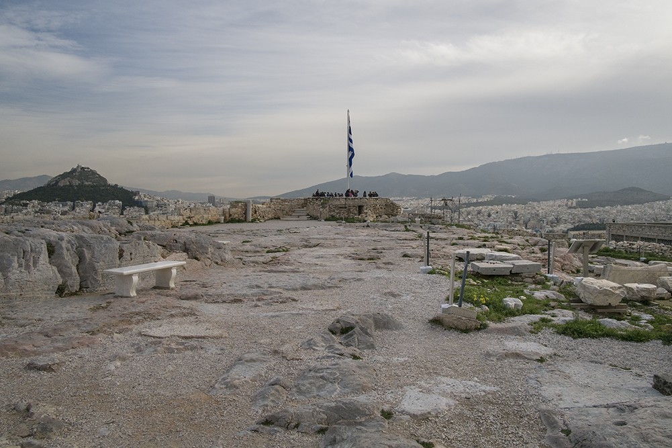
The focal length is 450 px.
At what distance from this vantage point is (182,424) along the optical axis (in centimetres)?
396

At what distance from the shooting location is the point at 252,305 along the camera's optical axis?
8.20 m

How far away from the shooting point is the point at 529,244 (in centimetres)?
1902

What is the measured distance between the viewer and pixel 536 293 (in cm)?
937

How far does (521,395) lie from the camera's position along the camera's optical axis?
15.0ft

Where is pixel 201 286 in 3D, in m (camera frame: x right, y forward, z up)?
(-2.88, 9.66, -1.34)

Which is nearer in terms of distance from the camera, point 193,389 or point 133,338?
point 193,389

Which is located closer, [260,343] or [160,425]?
[160,425]

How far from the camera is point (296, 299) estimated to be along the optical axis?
28.3 feet

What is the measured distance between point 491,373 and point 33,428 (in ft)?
14.9

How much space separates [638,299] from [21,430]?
10.3m

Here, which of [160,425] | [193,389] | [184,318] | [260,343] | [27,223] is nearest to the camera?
[160,425]

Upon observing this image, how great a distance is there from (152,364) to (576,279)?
924 cm

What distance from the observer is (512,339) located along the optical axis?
6.45 meters

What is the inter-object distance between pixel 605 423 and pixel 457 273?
25.8ft

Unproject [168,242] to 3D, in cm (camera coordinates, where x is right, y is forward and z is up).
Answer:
(-440, 1180, -47)

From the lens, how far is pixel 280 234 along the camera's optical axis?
70.8 feet

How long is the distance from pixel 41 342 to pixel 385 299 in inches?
220

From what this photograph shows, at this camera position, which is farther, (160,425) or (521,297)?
(521,297)

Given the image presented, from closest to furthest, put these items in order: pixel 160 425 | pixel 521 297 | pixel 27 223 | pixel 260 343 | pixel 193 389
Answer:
pixel 160 425
pixel 193 389
pixel 260 343
pixel 521 297
pixel 27 223

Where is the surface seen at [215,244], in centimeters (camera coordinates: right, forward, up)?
(-346, 1289, -60)

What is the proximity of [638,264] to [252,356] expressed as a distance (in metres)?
18.9

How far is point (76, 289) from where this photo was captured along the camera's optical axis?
8.43 m
